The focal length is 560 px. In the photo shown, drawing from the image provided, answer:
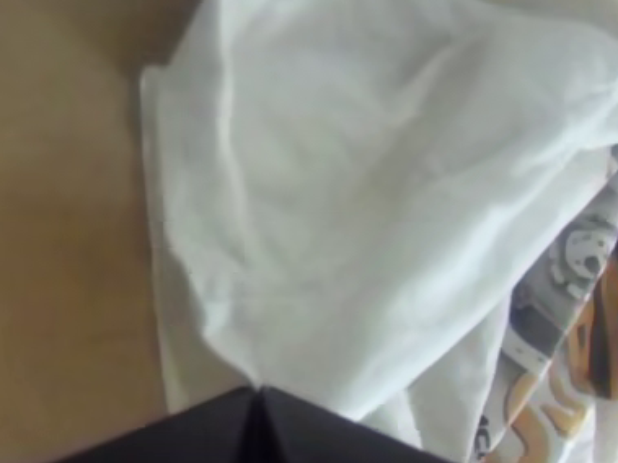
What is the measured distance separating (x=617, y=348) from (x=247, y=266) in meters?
0.298

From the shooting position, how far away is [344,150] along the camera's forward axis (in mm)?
199

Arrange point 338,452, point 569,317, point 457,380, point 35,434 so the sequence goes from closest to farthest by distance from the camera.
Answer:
point 338,452, point 35,434, point 457,380, point 569,317

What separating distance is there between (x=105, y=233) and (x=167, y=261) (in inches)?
0.85

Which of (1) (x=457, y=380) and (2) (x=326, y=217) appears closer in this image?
(2) (x=326, y=217)

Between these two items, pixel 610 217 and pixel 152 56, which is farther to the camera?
pixel 610 217

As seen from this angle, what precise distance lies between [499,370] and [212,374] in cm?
16.6

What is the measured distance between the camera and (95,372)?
16.6cm

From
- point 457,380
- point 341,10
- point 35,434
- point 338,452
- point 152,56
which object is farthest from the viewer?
point 457,380

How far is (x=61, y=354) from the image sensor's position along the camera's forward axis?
0.160 meters

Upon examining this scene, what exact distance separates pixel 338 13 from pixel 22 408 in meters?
0.174

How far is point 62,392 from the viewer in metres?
0.159

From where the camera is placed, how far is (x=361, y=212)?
0.648 ft

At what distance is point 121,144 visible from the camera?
170 millimetres

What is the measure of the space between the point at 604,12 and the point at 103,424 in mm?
458

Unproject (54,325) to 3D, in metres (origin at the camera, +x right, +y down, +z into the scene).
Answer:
(-0.078, 0.029, 0.158)

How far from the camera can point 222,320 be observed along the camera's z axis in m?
0.171

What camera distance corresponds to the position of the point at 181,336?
0.567 ft

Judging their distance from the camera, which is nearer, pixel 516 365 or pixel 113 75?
pixel 113 75

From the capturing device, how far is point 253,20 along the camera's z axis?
0.177 m

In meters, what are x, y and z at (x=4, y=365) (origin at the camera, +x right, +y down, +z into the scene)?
(-0.091, 0.040, 0.149)

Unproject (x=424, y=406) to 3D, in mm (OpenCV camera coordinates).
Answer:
(53, 78, 241)

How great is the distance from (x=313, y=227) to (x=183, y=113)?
0.058m
